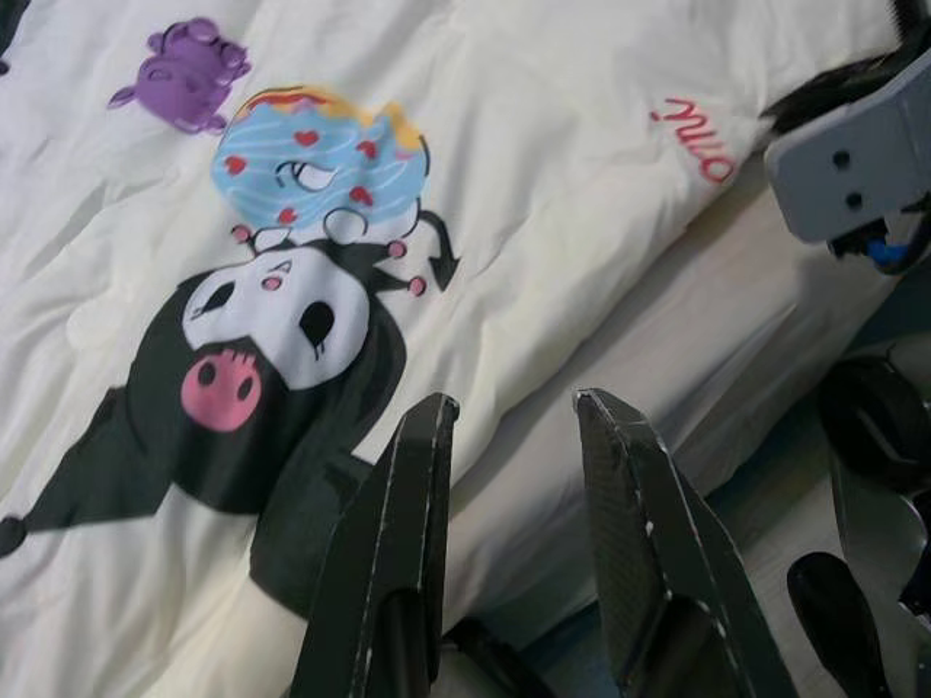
Operator: Give me the depth of the pink nose. In m, please.
Robot: approximately 0.279 metres
Operator: Could you tell me the width of the pink nose in m?
Robot: approximately 0.037 metres
